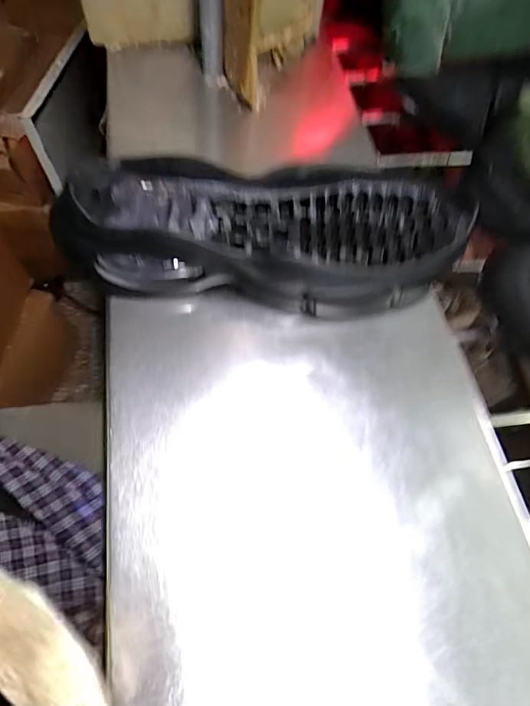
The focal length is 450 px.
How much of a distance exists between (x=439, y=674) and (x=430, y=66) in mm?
512

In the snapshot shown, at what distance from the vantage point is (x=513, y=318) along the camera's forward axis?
0.333 metres

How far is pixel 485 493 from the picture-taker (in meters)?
0.269

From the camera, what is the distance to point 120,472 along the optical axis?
262 millimetres

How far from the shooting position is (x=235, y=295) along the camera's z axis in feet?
1.079

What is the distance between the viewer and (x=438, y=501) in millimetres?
268

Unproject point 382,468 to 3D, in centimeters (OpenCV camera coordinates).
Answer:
(7.2, 7.1, 27.9)

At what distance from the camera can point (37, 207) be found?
967 mm

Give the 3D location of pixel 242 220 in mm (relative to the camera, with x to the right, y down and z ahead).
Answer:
(-17, -98, 333)

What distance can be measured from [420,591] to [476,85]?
1.469 feet

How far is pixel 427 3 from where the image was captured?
0.413 m

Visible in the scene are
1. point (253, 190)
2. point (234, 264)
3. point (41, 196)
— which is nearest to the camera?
point (234, 264)

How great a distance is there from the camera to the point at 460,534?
0.848ft

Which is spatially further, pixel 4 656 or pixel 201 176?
pixel 201 176

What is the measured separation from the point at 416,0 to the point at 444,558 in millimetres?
466

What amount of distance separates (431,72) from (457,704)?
524 mm

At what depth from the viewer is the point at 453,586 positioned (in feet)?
0.803

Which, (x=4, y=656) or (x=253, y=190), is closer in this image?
(x=4, y=656)

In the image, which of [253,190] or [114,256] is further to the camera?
[253,190]

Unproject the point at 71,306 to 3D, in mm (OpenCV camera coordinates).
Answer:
(-478, -114, 1122)

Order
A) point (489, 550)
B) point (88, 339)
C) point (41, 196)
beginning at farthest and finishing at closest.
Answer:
point (88, 339) > point (41, 196) > point (489, 550)

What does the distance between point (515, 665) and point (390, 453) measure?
0.119 m

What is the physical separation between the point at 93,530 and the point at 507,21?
0.587 m
